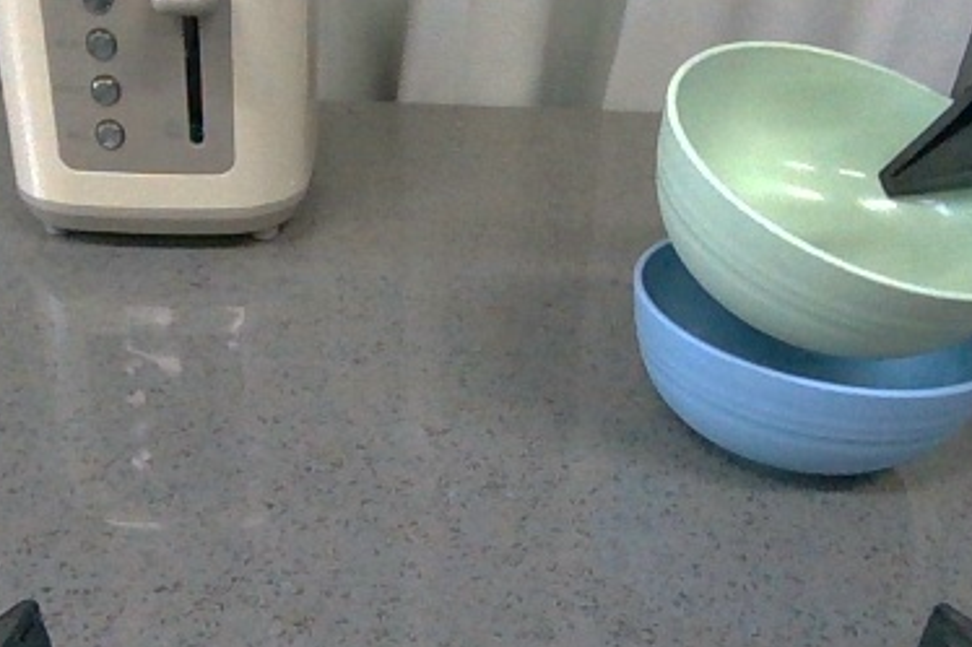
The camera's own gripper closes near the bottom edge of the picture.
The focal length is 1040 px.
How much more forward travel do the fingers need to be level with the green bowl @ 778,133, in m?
0.331 meters
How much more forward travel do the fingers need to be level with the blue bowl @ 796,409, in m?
0.211 meters
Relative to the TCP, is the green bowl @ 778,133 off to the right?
Yes
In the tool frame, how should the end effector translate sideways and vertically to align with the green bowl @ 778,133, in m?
0.150 meters right, 0.035 meters down
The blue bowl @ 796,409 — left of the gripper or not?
No
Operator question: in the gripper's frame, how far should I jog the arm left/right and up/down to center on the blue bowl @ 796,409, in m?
0.126 meters right, 0.092 meters down
